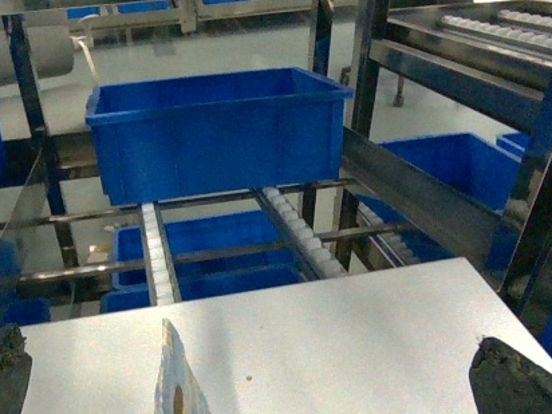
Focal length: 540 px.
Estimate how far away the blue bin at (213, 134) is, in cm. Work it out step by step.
True size ≈ 44.2 cm
Edges: (95, 147), (341, 122)
Size in pixels = sqrt((341 - 95)^2 + (147 - 122)^2) = 247 px
Depth = focal length * true size / size in pixels = 540 * 44.2 / 247 = 96.6 cm
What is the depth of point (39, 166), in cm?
111.3
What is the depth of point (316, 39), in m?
1.150
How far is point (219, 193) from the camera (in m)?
1.094
